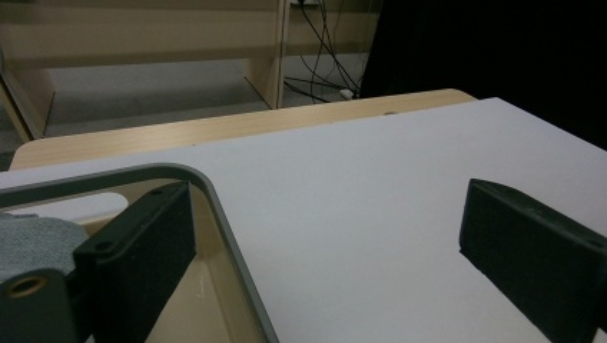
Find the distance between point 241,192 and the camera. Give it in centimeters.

34.6 centimeters

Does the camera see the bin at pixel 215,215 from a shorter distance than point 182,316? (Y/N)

Y

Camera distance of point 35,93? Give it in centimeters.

145.7 centimeters

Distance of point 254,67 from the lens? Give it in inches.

80.3 inches

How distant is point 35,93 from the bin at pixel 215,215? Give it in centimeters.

180.4 centimeters

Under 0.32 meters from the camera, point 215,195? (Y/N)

Y

